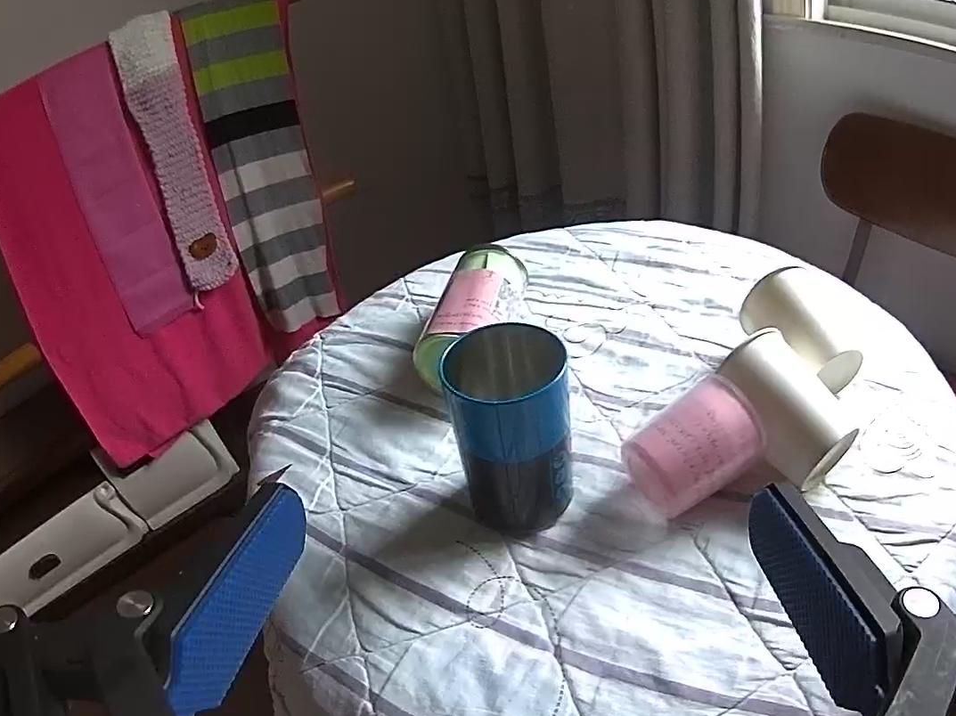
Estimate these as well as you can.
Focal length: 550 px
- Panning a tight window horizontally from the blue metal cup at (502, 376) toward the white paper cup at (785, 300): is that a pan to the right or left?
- Right.
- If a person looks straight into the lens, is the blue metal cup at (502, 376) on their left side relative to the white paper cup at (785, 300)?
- No.
